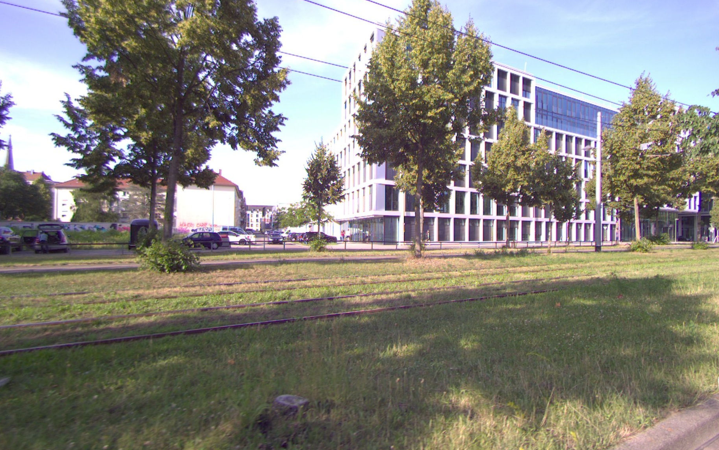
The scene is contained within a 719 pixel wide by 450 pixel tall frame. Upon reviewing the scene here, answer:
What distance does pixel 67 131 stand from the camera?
19645mm

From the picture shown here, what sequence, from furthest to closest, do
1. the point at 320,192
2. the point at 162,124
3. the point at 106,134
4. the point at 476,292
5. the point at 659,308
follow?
the point at 320,192 > the point at 106,134 > the point at 162,124 > the point at 476,292 > the point at 659,308

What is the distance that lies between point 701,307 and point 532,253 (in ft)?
45.8

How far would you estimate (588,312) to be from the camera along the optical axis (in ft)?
20.4

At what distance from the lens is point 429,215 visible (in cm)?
4838

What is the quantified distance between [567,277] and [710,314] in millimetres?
5880

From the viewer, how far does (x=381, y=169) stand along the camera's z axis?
4466 cm

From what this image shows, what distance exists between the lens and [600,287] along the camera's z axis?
9128 mm

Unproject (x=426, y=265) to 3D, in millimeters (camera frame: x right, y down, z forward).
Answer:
(2535, 1468, 14760)

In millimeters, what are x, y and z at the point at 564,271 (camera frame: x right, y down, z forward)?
(6866, 1494, 12933)

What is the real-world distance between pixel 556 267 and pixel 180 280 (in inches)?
499

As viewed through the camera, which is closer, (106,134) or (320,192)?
(106,134)

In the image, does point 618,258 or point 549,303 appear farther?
point 618,258

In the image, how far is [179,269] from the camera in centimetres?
1171

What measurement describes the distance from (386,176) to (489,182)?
13169 mm

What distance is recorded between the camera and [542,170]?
23539 millimetres

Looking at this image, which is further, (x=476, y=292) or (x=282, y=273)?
(x=282, y=273)

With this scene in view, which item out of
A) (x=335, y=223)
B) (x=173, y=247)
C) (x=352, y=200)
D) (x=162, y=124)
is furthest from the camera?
(x=335, y=223)

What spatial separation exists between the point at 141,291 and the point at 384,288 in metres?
5.32

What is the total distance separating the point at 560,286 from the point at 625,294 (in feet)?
4.31

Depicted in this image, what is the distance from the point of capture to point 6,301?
679 cm

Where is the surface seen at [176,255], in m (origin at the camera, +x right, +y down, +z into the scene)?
(-5.60, 0.90, 11.89)

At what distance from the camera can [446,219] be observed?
1971 inches
